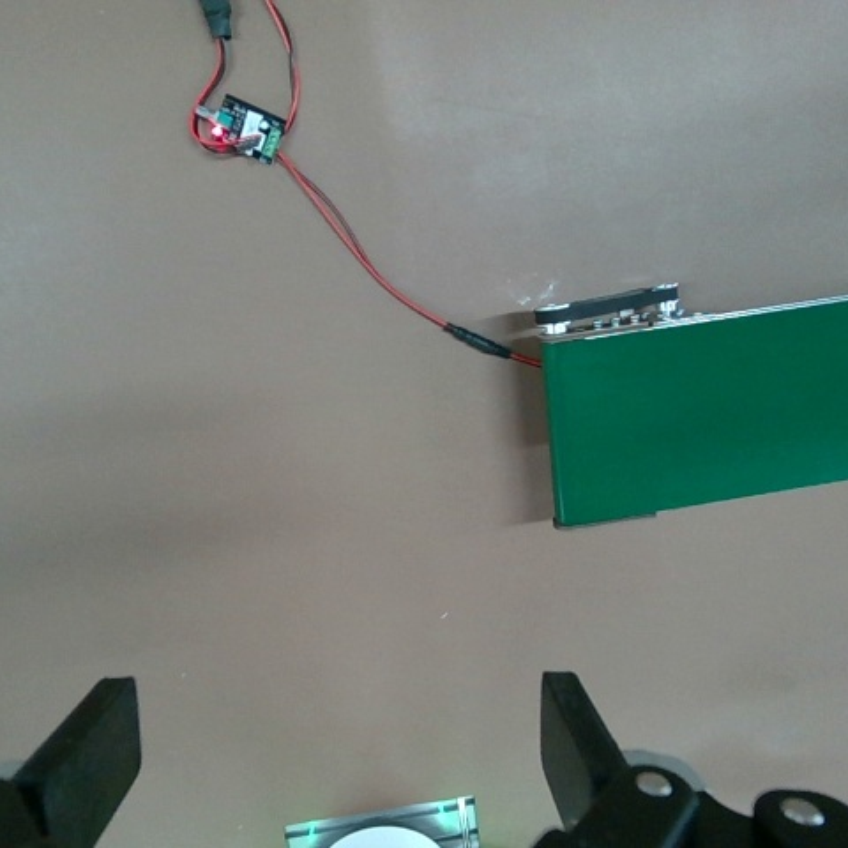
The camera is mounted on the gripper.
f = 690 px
estimated depth of the small circuit board near <246, 124>:
51.5 cm
width (the small circuit board near <246, 124>):
3.4 cm
the small circuit board near <246, 124> maximum length:
5.2 cm
